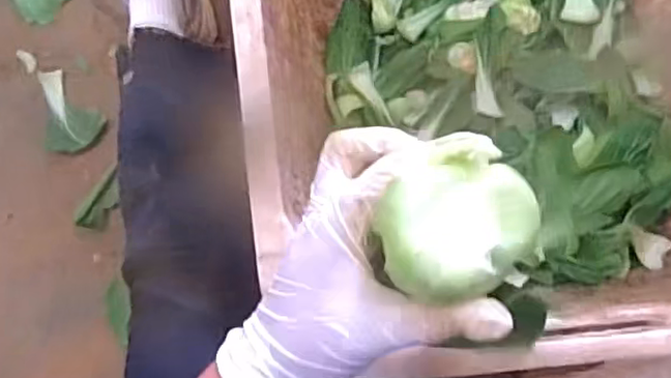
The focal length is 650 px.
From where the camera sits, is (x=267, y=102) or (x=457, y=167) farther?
(x=267, y=102)

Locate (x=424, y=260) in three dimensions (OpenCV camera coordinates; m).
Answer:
(0.035, 0.028, 0.253)

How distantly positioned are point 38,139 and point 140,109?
271mm

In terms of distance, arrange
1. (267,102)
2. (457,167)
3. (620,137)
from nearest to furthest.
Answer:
(457,167) < (267,102) < (620,137)

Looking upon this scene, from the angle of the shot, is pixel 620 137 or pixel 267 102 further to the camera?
pixel 620 137

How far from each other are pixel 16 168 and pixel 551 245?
0.674 metres

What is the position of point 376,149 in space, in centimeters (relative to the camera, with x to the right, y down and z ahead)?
(2.1, -1.9, 31.9)

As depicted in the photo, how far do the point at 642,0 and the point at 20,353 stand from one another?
88.3 centimetres

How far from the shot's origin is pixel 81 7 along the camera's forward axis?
894 millimetres

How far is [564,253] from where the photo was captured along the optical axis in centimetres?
72.8

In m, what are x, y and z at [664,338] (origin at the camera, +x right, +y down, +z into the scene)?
(0.225, 0.102, 0.437)

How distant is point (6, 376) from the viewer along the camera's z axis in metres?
0.828

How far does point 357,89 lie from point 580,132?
0.858 ft

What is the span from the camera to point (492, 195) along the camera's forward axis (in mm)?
265

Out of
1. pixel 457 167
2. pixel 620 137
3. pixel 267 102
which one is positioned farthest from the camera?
pixel 620 137

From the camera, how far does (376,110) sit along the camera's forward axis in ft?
2.506

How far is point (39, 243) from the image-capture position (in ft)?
2.761

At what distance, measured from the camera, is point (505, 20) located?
0.764 meters

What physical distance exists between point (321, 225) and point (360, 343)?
0.055 m

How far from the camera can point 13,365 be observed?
83.0 cm

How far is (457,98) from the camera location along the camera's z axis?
764mm

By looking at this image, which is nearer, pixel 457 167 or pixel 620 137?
pixel 457 167

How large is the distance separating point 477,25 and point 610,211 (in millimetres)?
265
